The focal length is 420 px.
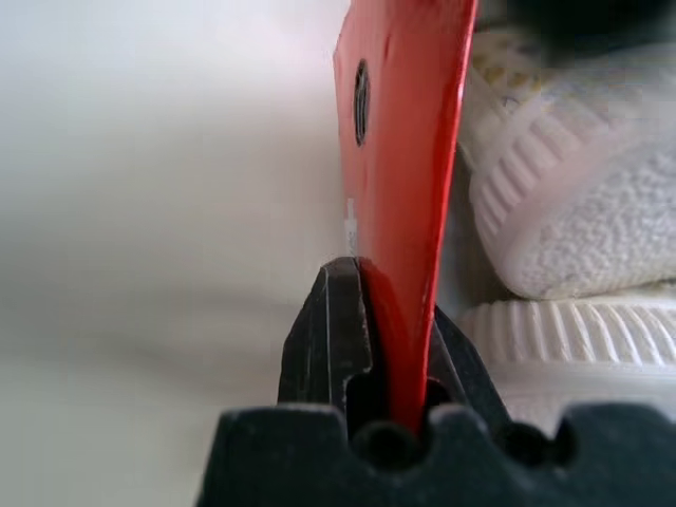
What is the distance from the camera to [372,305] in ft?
0.241

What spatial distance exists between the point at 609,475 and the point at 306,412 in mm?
37

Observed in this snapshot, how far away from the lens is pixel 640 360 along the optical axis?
0.090 meters

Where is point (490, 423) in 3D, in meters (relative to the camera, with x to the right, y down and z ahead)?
(0.023, 0.025, 0.061)

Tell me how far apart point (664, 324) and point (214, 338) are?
11.0cm

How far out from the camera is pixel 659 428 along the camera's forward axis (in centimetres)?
5.3

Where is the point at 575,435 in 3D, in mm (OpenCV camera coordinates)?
(31, 24, 53)

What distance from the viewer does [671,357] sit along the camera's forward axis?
89mm

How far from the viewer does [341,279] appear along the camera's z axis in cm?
8.2

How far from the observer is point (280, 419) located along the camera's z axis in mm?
55

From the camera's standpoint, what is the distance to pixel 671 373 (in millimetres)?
88

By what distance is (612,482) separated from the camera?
0.156 ft

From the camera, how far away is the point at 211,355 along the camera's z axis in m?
0.114

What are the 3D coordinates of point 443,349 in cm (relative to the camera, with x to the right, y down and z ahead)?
(1.8, 1.5, 6.7)
